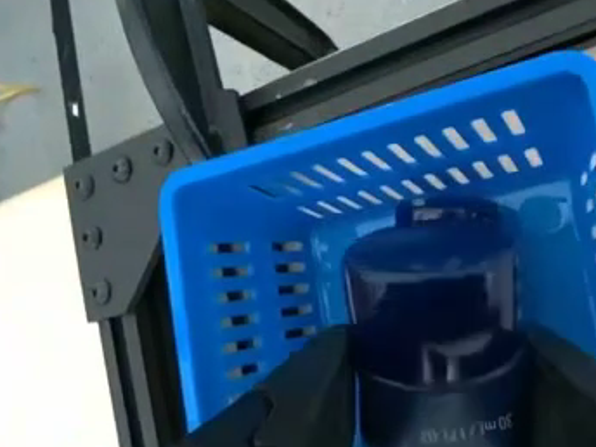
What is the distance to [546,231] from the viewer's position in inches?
5.95

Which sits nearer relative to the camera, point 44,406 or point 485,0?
point 485,0

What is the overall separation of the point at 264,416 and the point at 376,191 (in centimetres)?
10.4

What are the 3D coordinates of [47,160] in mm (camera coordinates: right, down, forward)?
(-702, -178, 1714)

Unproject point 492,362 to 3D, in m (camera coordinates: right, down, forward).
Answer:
(0.031, 0.022, 0.084)

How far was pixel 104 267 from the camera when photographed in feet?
0.68

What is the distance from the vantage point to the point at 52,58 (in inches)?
67.04

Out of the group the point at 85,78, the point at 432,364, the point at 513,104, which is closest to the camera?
the point at 432,364

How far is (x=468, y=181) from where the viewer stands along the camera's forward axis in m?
0.15

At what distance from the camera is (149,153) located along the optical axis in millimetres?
201

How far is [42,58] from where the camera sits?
1.73 metres

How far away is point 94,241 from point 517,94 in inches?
6.03

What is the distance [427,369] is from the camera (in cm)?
8.5

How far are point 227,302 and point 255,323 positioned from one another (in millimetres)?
11

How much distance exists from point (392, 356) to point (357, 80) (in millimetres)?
117

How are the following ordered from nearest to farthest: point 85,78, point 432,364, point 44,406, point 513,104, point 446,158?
point 432,364
point 513,104
point 446,158
point 44,406
point 85,78

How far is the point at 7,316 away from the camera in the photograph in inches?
11.00

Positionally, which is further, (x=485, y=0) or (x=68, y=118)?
(x=68, y=118)

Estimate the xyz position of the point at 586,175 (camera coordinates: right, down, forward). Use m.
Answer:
(0.069, -0.012, 0.127)

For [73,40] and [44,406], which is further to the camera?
[73,40]

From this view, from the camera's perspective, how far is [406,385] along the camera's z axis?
8.6cm

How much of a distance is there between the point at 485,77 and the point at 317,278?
0.302ft

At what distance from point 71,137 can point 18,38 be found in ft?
1.29
